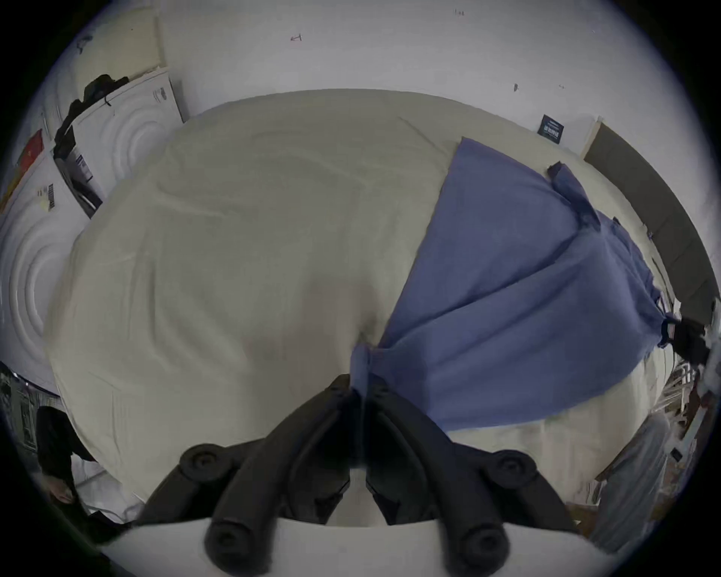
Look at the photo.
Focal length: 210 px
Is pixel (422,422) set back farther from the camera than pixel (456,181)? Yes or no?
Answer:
no
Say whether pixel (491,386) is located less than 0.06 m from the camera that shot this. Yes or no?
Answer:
no
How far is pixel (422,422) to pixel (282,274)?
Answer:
0.12 m
